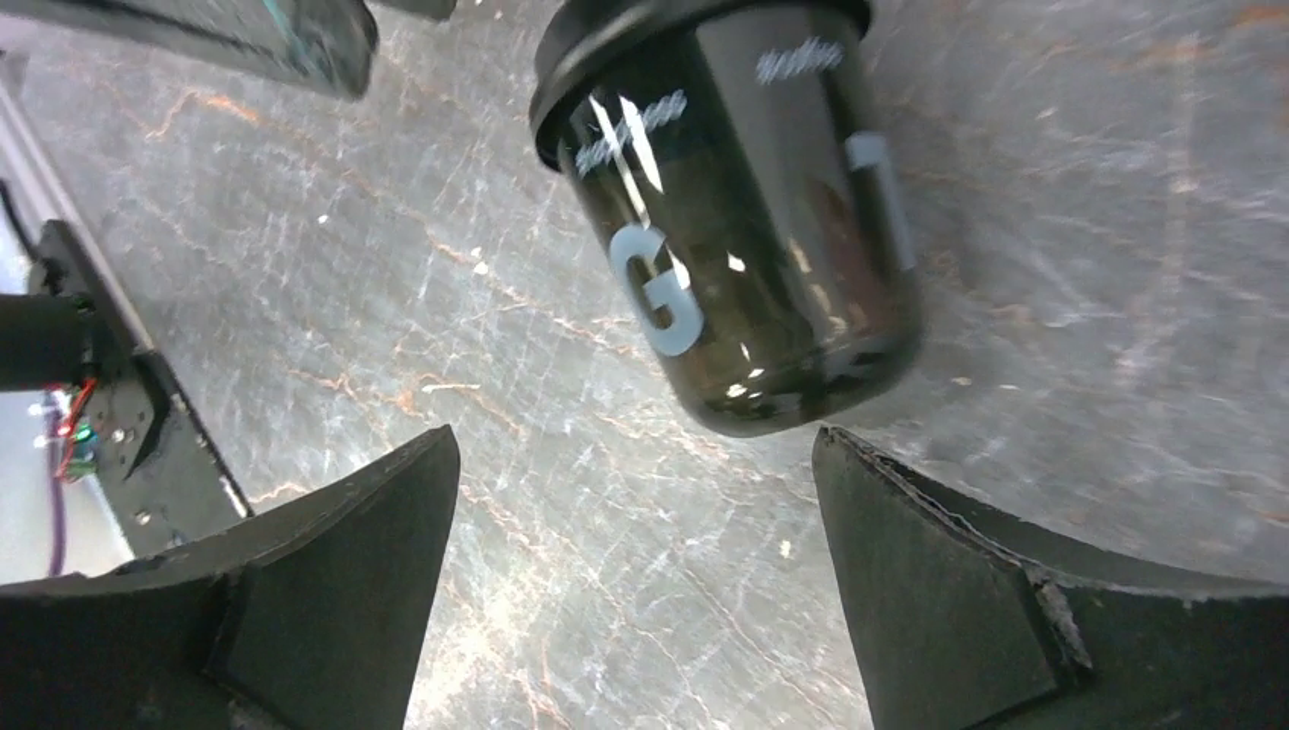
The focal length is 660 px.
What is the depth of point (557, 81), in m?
0.141
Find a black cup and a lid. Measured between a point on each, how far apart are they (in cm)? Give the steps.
Black cup: at (704, 125), depth ≈ 13.3 cm
Lid: at (579, 41), depth ≈ 13.6 cm
Offset across the image ≈ 3.2 cm
Depth offset = 13.6 - 13.3 = 0.3 cm
Total distance = sqrt(offset across the image^2 + depth offset^2) = sqrt(3.2^2 + 0.3^2) = 3.2 cm
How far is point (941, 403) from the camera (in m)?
0.187
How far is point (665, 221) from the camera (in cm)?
14.1
